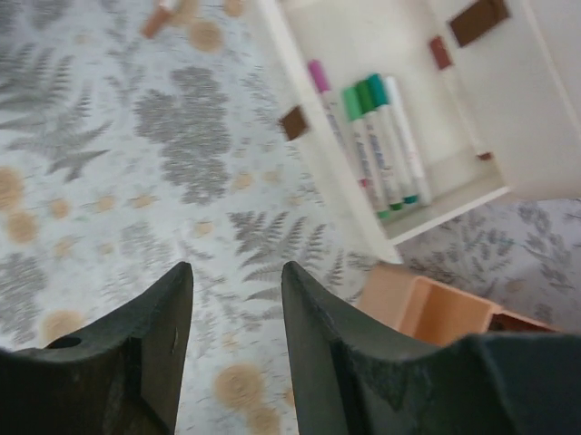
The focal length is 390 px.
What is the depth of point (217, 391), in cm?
37.0
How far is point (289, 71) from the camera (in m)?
0.298
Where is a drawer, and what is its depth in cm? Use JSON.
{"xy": [367, 36], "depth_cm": 37.1}
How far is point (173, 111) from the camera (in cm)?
36.9
